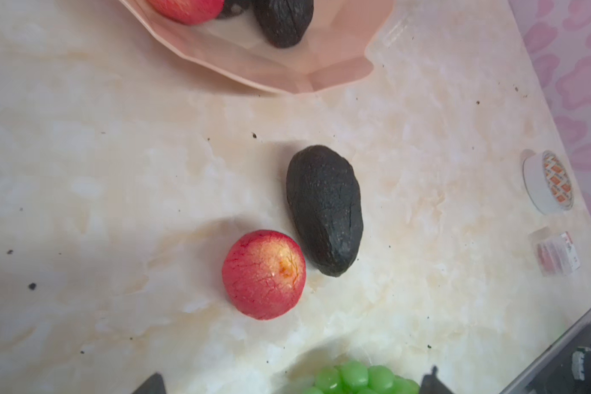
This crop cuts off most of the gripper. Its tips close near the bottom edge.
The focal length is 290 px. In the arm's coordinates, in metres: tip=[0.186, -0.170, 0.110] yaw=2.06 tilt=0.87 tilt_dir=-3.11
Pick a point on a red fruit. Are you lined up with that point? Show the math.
Red fruit: at (264, 265)
Going straight down, the gripper lands at: (211, 357)
Offset right in the picture ≈ 0.015 m
Offset up in the picture ≈ 0.049 m
Picture right, in the arm's axes = (cos(yaw), sin(yaw)) = (cos(2.06), sin(2.06)) = (-0.470, 0.883)
Picture up, in the arm's axes = (-sin(yaw), cos(yaw)) = (-0.883, -0.470)
Move = offset right × picture right + offset up × picture up = 0.015 × (-0.470, 0.883) + 0.049 × (-0.883, -0.470) = (-0.050, -0.010) m
New position = tip + move = (0.186, -0.170) + (-0.050, -0.010) = (0.136, -0.180) m
Distance to move = √((-0.050)² + (-0.010)²) = 0.051 m
Lined up (within 0.02 m)? 0.051 ≥ 0.02, so no
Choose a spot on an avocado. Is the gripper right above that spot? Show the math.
Avocado: at (321, 183)
Going straight down, the gripper lands at: (211, 357)
Offset right in the picture ≈ 0.057 m
Offset up in the picture ≈ 0.105 m
Picture right, in the arm's axes = (cos(yaw), sin(yaw)) = (cos(2.06), sin(2.06)) = (-0.470, 0.883)
Picture up, in the arm's axes = (-sin(yaw), cos(yaw)) = (-0.883, -0.470)
Move = offset right × picture right + offset up × picture up = 0.057 × (-0.470, 0.883) + 0.105 × (-0.883, -0.470) = (-0.120, 0.001) m
New position = tip + move = (0.186, -0.170) + (-0.120, 0.001) = (0.066, -0.169) m
Distance to move = √((-0.120)² + 0.001²) = 0.120 m
Lined up (within 0.02 m)? 0.120 ≥ 0.02, so no
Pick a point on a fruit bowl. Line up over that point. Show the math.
Fruit bowl: at (227, 46)
Going straight down, the gripper lands at: (211, 357)
Offset right in the picture ≈ -0.005 m (as if seen from straight overhead; perspective puts the point's pixel right of the landing spot)
Offset up in the picture ≈ 0.220 m
Picture right, in the arm's axes = (cos(yaw), sin(yaw)) = (cos(2.06), sin(2.06)) = (-0.470, 0.883)
Picture up, in the arm's axes = (-sin(yaw), cos(yaw)) = (-0.883, -0.470)
Move = offset right × picture right + offset up × picture up = -0.005 × (-0.470, 0.883) + 0.220 × (-0.883, -0.470) = (-0.192, -0.108) m
New position = tip + move = (0.186, -0.170) + (-0.192, -0.108) = (-0.006, -0.278) m
Distance to move = √((-0.192)² + (-0.108)²) = 0.220 m
Lined up before the move (within 0.02 m)? 0.220 ≥ 0.02, so no
